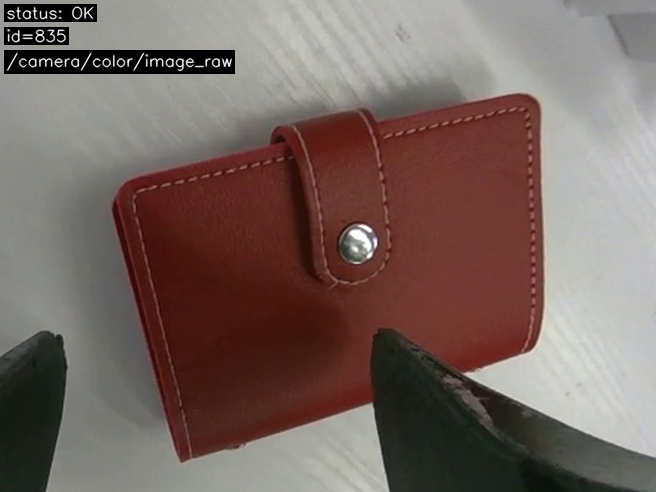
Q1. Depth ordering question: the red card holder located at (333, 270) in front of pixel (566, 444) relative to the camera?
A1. No

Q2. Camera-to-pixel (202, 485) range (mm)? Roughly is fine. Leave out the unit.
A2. 183

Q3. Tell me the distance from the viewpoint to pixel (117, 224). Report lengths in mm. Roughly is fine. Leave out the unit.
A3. 135

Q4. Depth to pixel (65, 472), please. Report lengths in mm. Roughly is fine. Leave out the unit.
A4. 164

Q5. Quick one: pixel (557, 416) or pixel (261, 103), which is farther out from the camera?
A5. pixel (557, 416)

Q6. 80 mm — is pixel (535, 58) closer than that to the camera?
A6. No

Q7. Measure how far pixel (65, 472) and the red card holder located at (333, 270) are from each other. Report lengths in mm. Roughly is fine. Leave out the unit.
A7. 93

